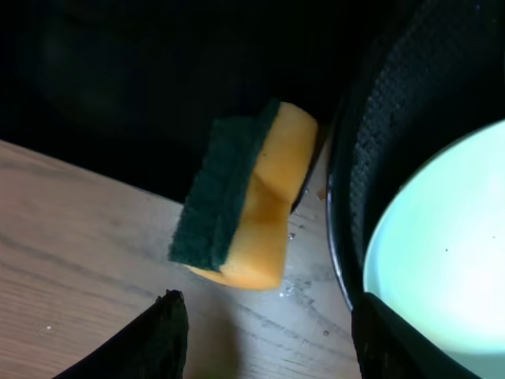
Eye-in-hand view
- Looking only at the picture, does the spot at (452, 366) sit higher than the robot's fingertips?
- No.
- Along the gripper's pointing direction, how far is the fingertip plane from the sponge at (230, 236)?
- 50 millimeters.
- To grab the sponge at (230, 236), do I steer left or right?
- Left.
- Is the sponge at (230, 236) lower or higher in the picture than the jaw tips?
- Higher.
